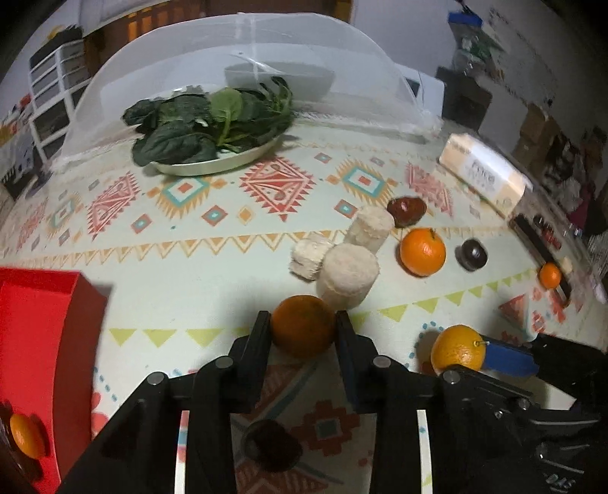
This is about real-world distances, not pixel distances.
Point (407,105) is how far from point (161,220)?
Between point (161,220) and point (407,105), the distance is 381 mm.
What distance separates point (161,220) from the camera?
From the viewpoint of this photo, point (161,220) is 172 mm away.
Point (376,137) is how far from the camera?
Point (376,137) sits 316 mm from the camera.
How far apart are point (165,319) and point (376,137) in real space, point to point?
A string stretched from point (165,319) to point (376,137) would measure 356 mm.
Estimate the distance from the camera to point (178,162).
In this image, the depth of point (178,162) is roughly 189 mm.
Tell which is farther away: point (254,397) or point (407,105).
Ranking point (254,397) and point (407,105) by depth, the farther comes out as point (407,105).
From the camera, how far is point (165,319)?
Point (165,319) has a depth from the camera of 125 mm.
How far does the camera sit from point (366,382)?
Relative to the camera, point (366,382) sits at a depth of 70 mm.
